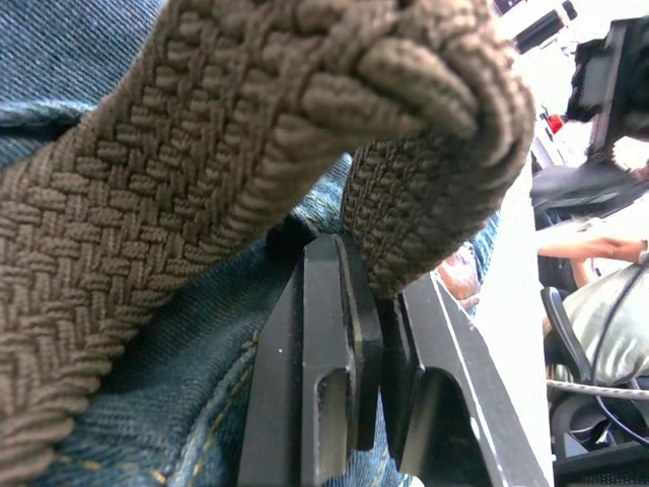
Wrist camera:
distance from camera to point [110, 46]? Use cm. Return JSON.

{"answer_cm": 8.6}

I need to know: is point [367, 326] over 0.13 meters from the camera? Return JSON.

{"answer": false}

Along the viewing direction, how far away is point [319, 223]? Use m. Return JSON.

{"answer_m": 0.099}

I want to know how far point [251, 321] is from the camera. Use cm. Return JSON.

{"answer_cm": 8.5}

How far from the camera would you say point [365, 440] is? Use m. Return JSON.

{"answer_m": 0.068}

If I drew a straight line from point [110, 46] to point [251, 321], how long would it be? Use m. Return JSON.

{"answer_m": 0.067}

